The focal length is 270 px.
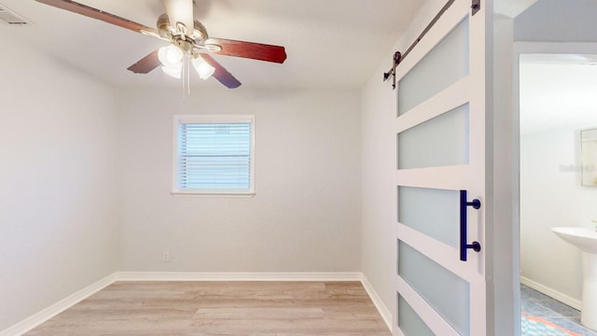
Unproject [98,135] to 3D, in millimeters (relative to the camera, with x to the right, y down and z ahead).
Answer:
(-2287, -368, 3031)

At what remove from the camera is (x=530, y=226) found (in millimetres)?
3158

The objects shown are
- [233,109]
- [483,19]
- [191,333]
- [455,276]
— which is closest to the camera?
[483,19]

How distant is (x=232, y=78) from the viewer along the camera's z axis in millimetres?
2156

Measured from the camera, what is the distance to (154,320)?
2408 millimetres

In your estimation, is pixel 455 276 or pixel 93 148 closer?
pixel 455 276

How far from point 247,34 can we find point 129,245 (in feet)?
9.61

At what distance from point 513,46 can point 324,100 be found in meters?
2.20

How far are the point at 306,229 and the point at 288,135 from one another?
121cm

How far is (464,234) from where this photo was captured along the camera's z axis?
3.69 feet

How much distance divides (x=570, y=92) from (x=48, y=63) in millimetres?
4708

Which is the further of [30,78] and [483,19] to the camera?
[30,78]

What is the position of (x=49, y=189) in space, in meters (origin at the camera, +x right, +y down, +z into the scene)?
(-2.31, 0.20, 2.46)

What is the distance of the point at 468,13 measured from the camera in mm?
1172

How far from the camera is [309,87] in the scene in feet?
10.8

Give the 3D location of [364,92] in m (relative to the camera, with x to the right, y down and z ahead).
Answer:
(0.81, -0.92, 3.26)

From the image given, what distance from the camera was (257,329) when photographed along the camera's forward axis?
89.5 inches

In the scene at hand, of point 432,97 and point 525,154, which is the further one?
point 525,154

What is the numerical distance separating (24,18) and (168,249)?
8.36ft

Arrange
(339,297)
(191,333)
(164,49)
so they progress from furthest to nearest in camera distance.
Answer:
1. (339,297)
2. (191,333)
3. (164,49)

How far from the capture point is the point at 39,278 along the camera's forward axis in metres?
2.36

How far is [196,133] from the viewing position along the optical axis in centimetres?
345

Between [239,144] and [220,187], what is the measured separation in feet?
1.98
